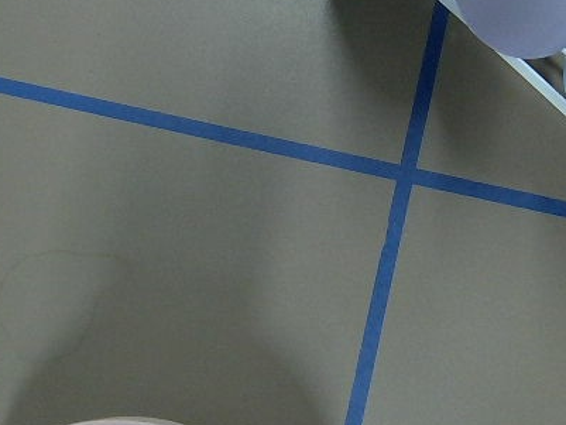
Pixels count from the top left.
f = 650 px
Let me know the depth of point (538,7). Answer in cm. 30.1 centimetres
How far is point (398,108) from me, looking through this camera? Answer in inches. 16.0 inches
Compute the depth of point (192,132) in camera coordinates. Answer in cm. 40.7 centimetres
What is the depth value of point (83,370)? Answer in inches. 15.8 inches
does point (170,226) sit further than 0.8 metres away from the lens nope
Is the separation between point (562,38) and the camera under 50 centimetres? yep
